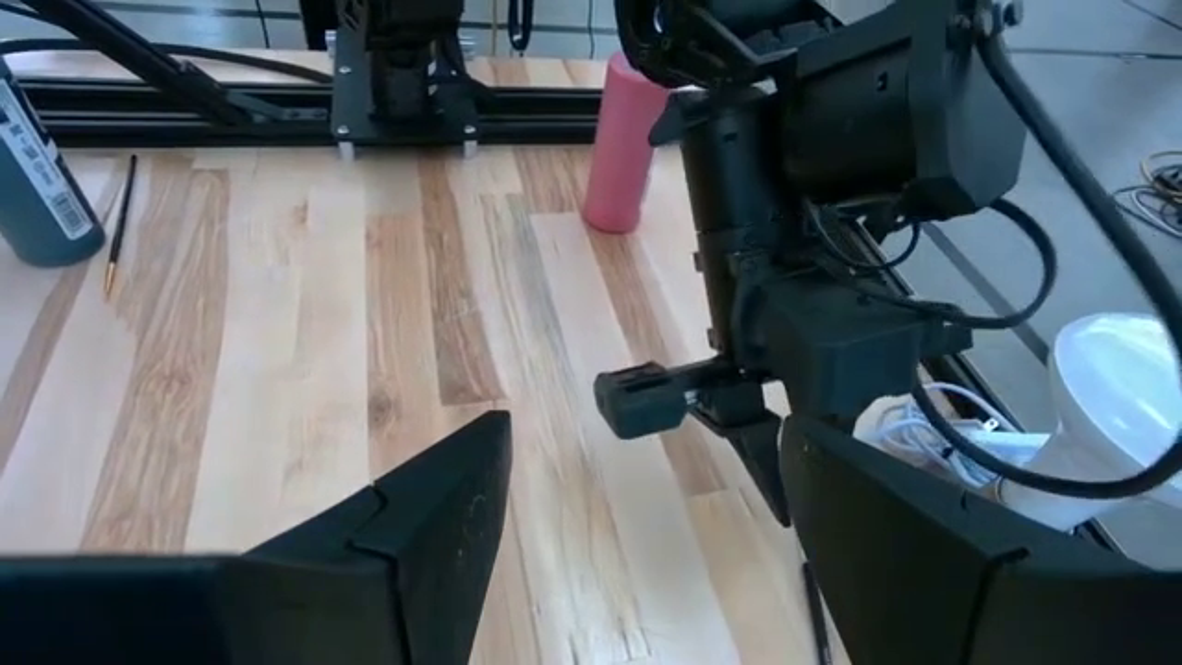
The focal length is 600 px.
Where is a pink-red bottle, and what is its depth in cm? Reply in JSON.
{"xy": [634, 95], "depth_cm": 41.8}
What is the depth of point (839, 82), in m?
0.217
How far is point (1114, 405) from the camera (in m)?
0.221
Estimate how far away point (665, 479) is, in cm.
36.2
